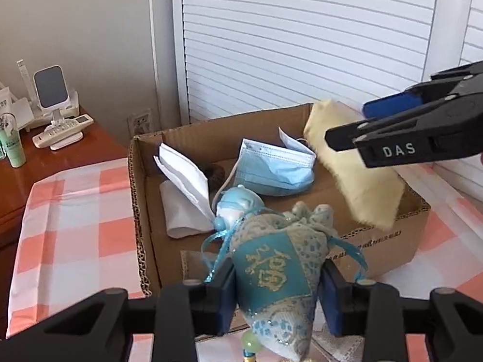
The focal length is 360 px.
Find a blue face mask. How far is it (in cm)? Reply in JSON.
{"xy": [266, 169], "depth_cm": 41.2}
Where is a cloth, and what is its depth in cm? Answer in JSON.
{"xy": [76, 245], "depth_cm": 36.3}
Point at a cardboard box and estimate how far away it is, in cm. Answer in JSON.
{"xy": [207, 143], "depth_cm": 46.4}
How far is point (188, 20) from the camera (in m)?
0.918
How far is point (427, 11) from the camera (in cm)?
47.9
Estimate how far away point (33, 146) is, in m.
0.634
